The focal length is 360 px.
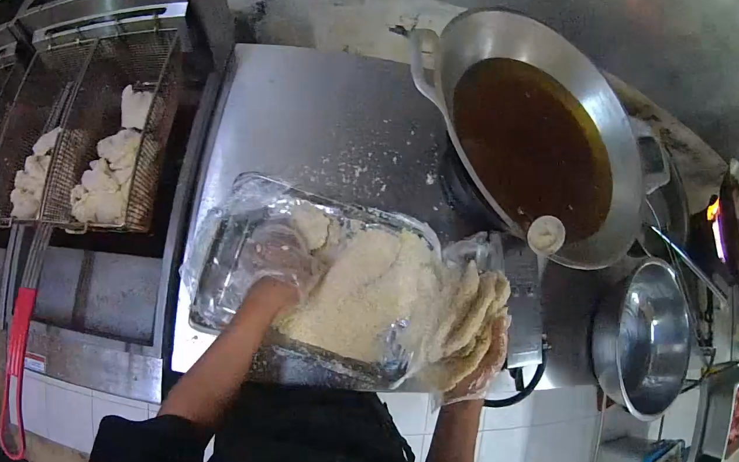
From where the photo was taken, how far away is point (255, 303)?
0.454 meters

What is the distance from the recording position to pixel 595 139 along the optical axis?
57.7 centimetres

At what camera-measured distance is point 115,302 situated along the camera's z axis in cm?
54.1

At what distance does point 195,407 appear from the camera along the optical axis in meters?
0.344

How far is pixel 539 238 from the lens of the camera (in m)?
0.410

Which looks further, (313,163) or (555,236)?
(313,163)

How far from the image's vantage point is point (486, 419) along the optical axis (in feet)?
4.531

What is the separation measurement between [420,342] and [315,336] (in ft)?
0.614

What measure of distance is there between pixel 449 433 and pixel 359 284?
0.907 feet

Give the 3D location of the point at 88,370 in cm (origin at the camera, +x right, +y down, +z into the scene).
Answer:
(-47.6, 22.5, 43.9)

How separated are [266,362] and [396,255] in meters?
0.283

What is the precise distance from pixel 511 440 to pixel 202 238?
1573mm

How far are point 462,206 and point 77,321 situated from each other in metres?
0.781

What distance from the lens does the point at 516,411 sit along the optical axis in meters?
1.400

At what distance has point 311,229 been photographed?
1.898 ft

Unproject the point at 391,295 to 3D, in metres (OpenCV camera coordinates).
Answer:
(0.037, 0.107, 0.598)

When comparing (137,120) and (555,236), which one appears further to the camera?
(137,120)

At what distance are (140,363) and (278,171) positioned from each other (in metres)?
0.419

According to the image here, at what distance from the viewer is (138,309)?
0.550 metres

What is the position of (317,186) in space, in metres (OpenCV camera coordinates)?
(-0.091, -0.079, 0.637)
